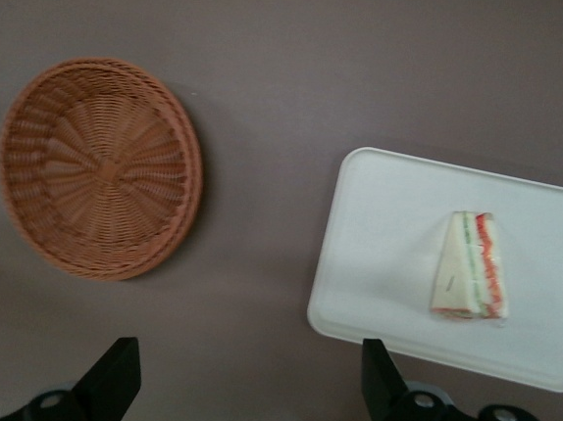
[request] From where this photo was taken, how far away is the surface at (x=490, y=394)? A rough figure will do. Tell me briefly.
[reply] The surface at (x=490, y=394) sits about 509 mm away.
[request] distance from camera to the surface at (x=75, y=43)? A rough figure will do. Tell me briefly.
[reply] About 546 mm from the camera.
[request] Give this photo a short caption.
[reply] Robot gripper above tabletop items
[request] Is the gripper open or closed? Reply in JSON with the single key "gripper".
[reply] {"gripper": "open"}
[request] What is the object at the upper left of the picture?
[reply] A round wicker basket
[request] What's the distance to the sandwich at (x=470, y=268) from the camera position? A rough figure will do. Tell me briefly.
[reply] Approximately 460 mm.
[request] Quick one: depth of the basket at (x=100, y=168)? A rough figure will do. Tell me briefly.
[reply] Roughly 546 mm.
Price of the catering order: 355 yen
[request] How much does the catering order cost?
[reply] The catering order costs 355 yen.
